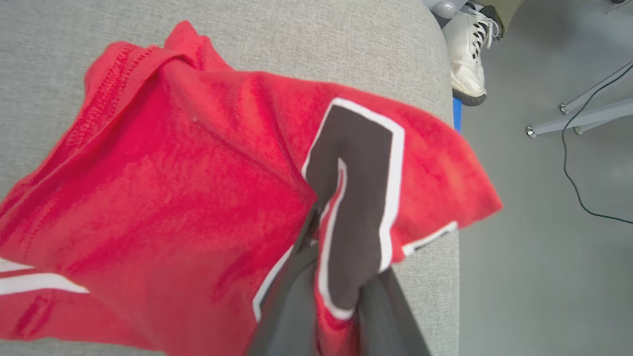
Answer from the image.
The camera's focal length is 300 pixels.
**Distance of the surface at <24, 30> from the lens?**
I'd estimate 17.7 centimetres.

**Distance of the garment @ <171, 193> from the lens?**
I'd estimate 16.1 centimetres.

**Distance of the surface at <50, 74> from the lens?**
I'd estimate 17.6 centimetres.

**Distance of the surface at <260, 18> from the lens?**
I'd estimate 23.6 centimetres.

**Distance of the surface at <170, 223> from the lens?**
I'd estimate 15.7 centimetres.

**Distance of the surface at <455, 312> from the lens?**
I'd estimate 24.6 centimetres.

